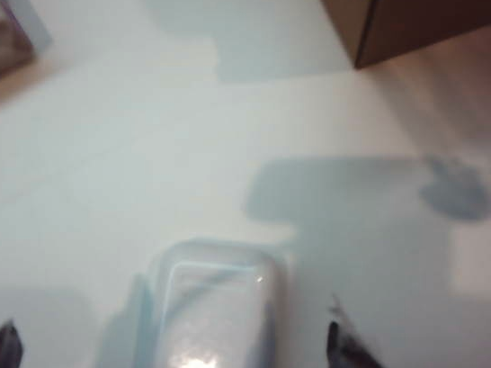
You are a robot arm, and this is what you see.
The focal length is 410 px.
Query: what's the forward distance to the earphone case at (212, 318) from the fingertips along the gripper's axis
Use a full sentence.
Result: The approach-axis offset between the TCP and the earphone case at (212, 318) is 3.0 centimetres.
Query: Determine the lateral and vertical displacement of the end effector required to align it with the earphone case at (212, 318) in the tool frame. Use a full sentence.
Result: To line the gripper up with the earphone case at (212, 318) in its own frame, it should move 1.0 centimetres right and 2.7 centimetres down.
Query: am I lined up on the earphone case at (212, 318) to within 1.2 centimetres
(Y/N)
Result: N
